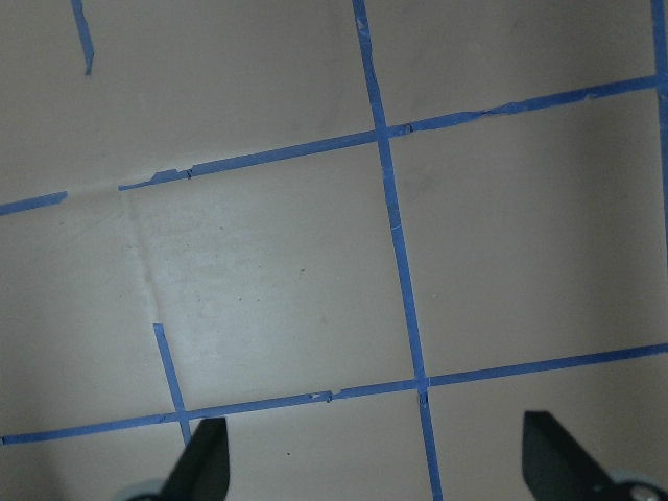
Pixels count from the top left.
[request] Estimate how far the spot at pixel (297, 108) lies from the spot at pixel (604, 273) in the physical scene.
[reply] About 12.4 inches.
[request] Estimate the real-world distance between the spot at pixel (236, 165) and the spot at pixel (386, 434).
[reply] I'd say 11.9 inches.
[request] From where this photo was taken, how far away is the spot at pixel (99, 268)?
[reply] Depth: 18.7 inches.
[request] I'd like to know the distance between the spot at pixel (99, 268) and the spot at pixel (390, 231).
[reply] approx 11.2 inches
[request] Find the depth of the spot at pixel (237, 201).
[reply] The spot at pixel (237, 201) sits about 17.8 inches away.
